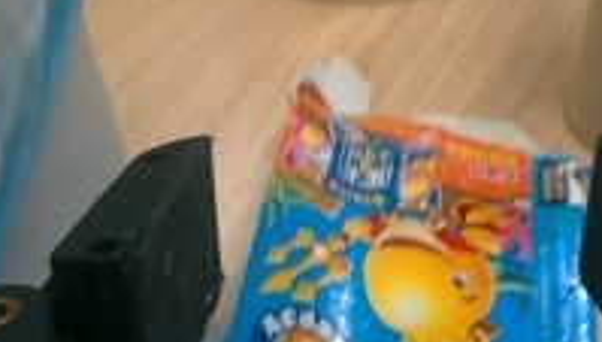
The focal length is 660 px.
Operator: Tell me: point (173, 322) or point (361, 10), which is nearer the camera?
Robot: point (173, 322)
Operator: Estimate the distance from the camera to point (512, 62). I need it in centimetres.
Robot: 29.6 centimeters
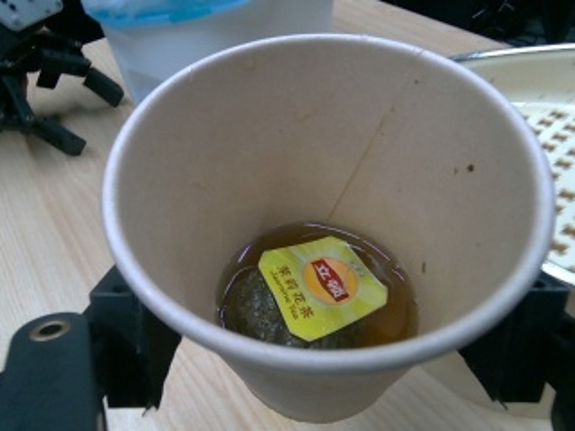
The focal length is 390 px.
Operator: Tell me: point (421, 101) or point (556, 94), which is nearer the camera?
Robot: point (421, 101)
Operator: Estimate the distance from the camera to point (221, 74). I need it in centimetres.
Robot: 8.3 centimeters
